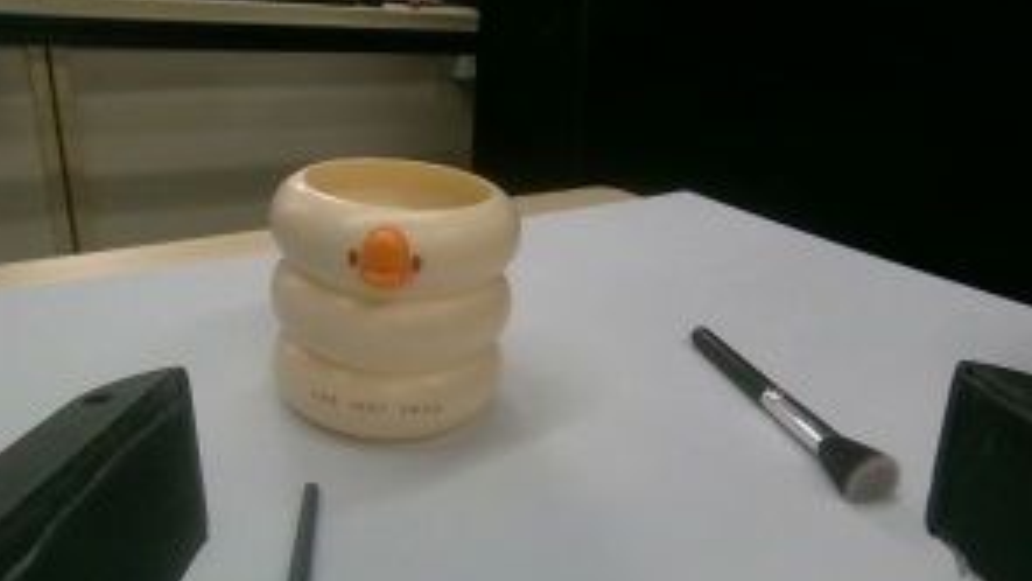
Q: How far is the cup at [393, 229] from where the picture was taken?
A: Along the camera's viewing axis, the cup at [393, 229] is 27.3 cm out.
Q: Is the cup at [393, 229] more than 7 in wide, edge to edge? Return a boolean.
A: false
